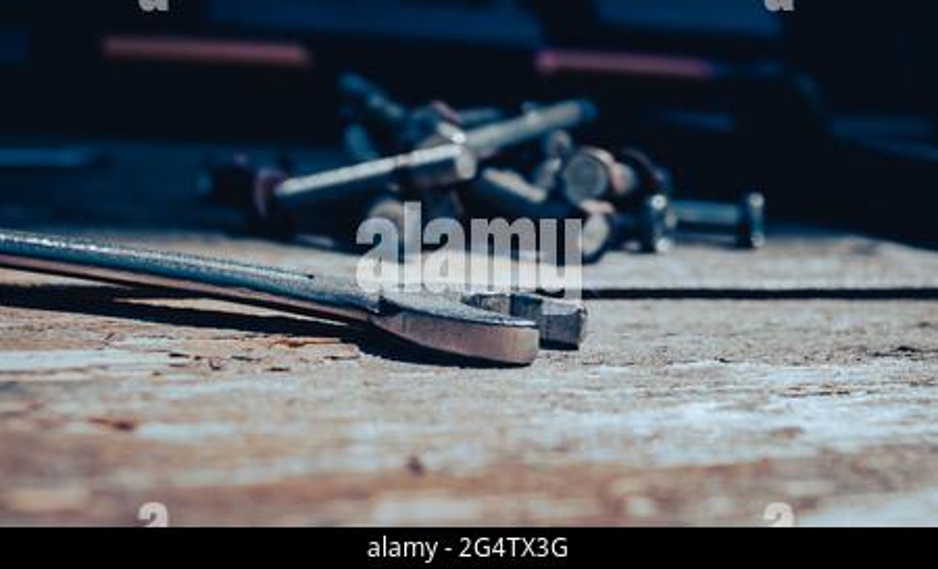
Report the depth value at the wrench jaw at (457, 328).
Answer:
23.3 cm
What's the range from the camera to the spot at pixel (369, 417)?
Answer:
21.3 cm
depth from camera for the spot at pixel (405, 442)
Answer:
20.8 cm
The spot at pixel (472, 478) is how far from the camera?
Answer:
20.1 cm
The spot at pixel (820, 461) — depth?
Answer:
21.0 cm
Estimate the distance that separates the spot at pixel (369, 417) and the wrench jaw at (457, 328).
Answer:
2.7 cm
How far is the spot at pixel (820, 461) away from the spot at pixel (405, 442)?
Answer:
6.2 cm
